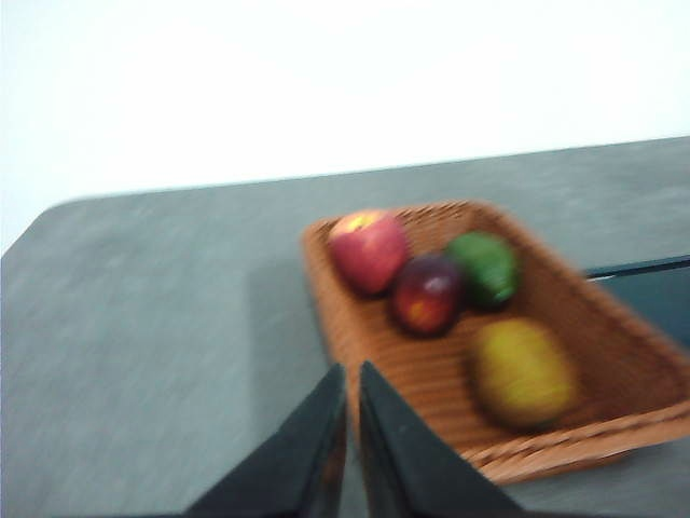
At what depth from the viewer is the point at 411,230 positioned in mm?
478

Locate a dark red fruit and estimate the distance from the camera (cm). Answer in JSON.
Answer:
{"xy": [429, 295], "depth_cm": 35.9}

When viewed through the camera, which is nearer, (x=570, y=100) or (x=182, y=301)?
(x=182, y=301)

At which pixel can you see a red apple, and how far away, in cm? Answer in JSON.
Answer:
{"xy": [369, 250], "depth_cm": 40.1}

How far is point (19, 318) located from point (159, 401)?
195 mm

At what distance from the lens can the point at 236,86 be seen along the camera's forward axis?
2.178 feet

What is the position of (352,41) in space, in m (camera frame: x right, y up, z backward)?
(-0.002, 0.296, -0.667)

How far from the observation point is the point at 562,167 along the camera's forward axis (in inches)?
29.18

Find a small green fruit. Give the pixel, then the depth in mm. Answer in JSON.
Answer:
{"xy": [484, 267], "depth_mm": 389}

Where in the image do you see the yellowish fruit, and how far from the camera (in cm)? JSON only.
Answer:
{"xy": [524, 373], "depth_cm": 28.7}

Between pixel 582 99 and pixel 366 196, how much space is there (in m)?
0.40

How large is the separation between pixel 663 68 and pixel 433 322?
69.9 centimetres

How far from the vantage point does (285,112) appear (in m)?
0.69

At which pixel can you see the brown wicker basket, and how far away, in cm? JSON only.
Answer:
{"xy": [637, 378], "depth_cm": 29.6}

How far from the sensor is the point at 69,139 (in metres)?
0.65

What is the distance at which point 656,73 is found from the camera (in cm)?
78.4

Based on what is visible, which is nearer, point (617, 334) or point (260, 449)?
point (260, 449)

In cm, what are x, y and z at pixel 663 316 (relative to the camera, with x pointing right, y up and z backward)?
(26.0, -4.8, -41.3)

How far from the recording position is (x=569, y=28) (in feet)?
2.36

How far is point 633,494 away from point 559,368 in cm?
7.7

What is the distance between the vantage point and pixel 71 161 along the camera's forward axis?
2.184ft

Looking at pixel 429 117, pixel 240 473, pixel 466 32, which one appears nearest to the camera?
pixel 240 473
